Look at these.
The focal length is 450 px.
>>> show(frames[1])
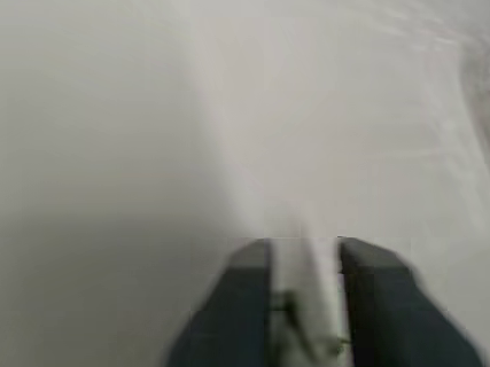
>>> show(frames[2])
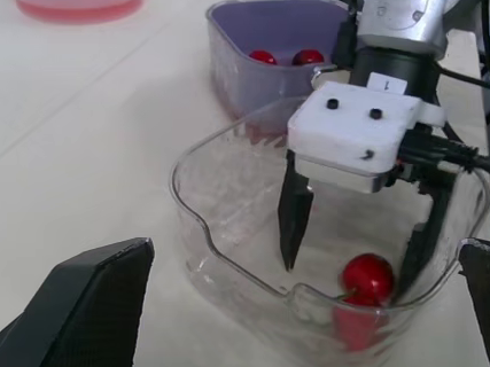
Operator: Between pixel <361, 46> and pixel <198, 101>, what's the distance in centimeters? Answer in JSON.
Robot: {"estimate_cm": 22.9}
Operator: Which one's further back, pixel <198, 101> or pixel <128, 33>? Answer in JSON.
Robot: {"estimate": "pixel <128, 33>"}
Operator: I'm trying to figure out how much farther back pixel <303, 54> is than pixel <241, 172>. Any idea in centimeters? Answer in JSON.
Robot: {"estimate_cm": 11.3}
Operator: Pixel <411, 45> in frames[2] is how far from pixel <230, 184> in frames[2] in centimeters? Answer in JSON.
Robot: {"estimate_cm": 16.4}
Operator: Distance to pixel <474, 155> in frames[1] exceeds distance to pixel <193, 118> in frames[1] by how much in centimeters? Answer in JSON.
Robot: {"estimate_cm": 9.0}
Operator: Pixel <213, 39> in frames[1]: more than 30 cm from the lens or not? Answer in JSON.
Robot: {"estimate": false}
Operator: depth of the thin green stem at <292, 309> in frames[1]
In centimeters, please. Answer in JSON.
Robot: {"estimate_cm": 10.1}
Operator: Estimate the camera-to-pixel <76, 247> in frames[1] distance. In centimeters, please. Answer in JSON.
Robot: {"estimate_cm": 8.2}
